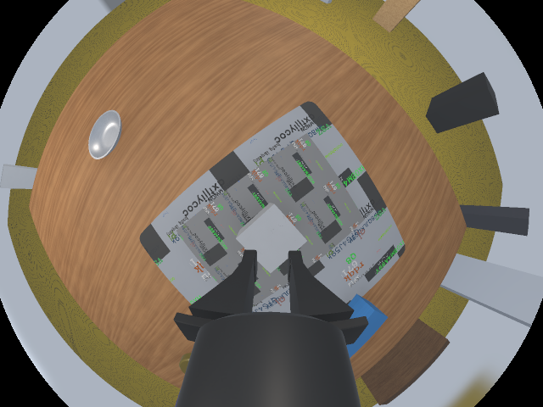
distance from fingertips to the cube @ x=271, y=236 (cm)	4.5
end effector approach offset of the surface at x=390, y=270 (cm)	10.2
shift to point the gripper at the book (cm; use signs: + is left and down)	(-3.2, -1.3)
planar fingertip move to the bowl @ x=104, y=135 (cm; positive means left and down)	(+31.5, -13.4)
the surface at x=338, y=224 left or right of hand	right
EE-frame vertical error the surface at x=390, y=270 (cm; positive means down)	+12.8
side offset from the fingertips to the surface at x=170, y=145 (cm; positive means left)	+15.8
